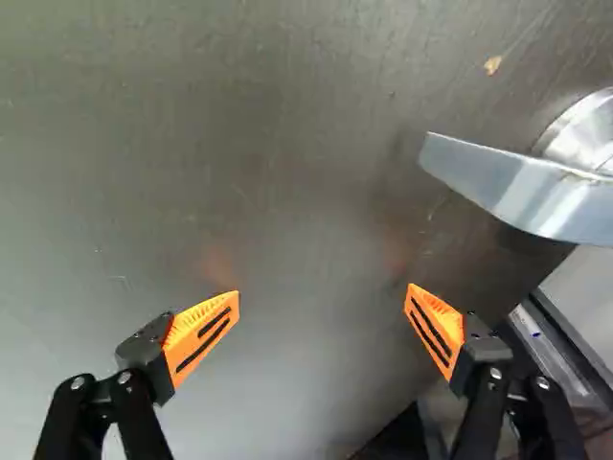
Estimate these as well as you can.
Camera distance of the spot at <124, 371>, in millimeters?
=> Approximately 98 millimeters.
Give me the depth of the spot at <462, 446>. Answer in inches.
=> Approximately 3.0 inches.
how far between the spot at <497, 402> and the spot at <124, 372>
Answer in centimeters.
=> Approximately 15.7 centimeters.
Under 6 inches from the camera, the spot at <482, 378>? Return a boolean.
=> True
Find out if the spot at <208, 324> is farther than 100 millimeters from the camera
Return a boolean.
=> True
